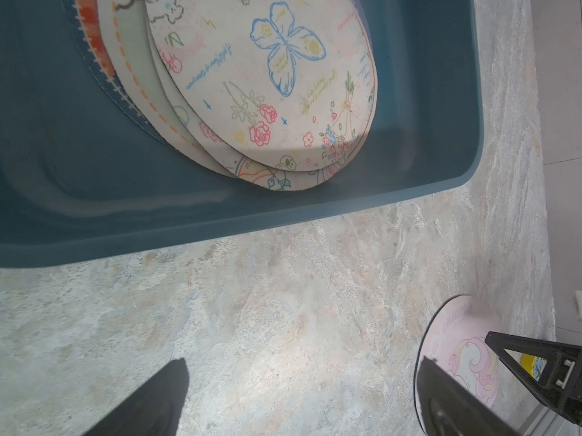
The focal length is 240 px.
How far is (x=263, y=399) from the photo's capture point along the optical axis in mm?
194

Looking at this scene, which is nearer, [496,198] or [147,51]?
[147,51]

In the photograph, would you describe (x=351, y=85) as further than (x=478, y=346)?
No

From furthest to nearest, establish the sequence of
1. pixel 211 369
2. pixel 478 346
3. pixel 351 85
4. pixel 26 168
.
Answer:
pixel 478 346, pixel 351 85, pixel 211 369, pixel 26 168

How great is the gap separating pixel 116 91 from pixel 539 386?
1.503 feet

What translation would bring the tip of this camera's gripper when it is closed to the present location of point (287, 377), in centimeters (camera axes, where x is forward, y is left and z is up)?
(10.9, 0.9, -7.3)

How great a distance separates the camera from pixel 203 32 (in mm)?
163

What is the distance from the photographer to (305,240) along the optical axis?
0.212 meters

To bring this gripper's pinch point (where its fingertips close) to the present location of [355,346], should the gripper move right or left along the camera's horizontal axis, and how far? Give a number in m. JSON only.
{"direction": "right", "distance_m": 0.057}

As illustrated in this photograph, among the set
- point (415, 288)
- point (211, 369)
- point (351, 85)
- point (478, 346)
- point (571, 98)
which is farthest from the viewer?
point (571, 98)

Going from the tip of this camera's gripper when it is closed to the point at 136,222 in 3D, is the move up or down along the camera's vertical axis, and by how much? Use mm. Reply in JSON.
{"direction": "up", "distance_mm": 49}

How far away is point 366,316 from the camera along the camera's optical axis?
239mm

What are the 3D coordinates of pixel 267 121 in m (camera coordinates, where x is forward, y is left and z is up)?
(0.182, 0.016, 0.066)

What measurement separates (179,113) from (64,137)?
0.062m

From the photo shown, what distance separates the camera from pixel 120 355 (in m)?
0.156

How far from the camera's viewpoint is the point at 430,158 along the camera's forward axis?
0.793ft

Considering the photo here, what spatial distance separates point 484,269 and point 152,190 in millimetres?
413

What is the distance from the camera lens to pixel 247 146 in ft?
0.586

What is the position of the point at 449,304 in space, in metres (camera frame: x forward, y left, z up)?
(0.297, -0.203, -0.104)

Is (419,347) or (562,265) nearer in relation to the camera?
(419,347)

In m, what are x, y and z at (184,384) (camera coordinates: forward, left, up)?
(0.092, 0.039, -0.058)

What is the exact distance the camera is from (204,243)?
17.8 centimetres

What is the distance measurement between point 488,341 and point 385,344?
152 mm

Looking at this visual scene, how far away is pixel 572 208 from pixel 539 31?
315mm

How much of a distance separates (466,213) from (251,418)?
13.05 inches

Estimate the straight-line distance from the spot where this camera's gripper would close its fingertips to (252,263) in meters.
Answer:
0.106

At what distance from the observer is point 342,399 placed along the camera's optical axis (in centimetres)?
22.6
